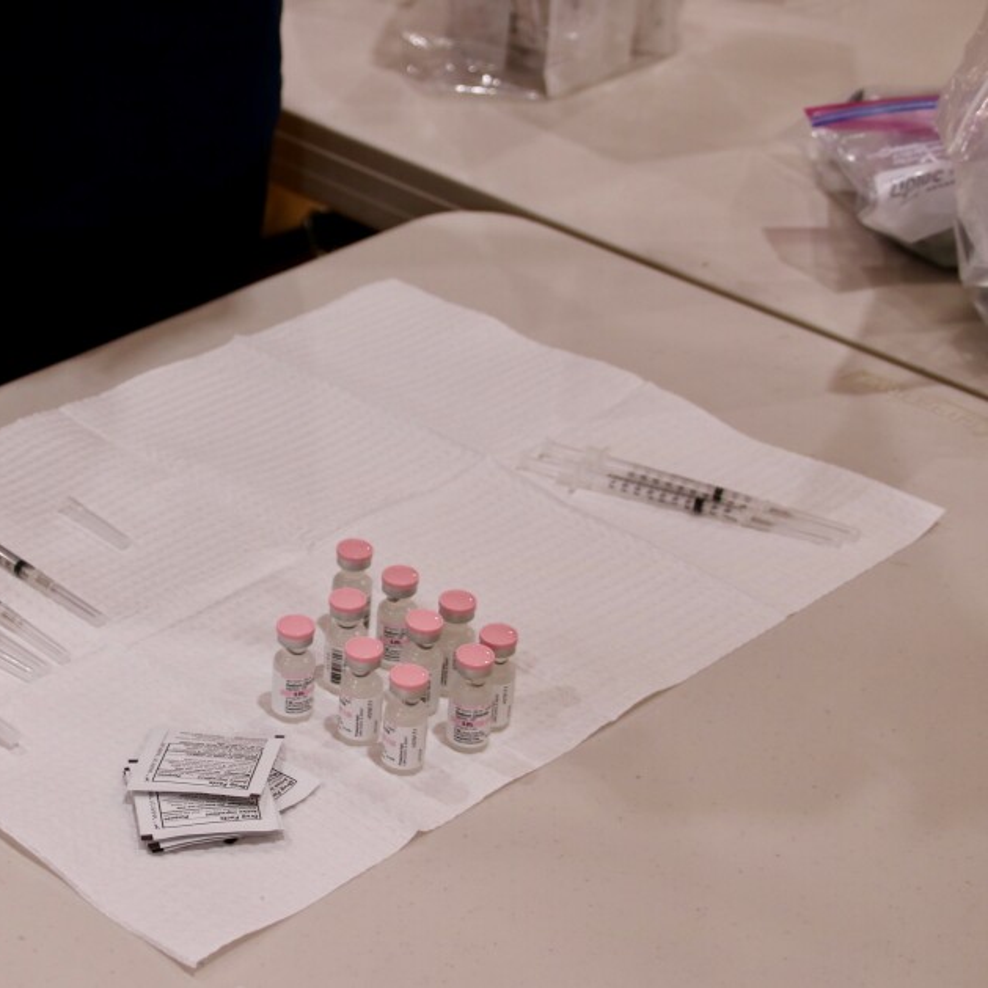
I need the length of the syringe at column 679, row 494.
~0.13 m
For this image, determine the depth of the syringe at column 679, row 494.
~0.93 m
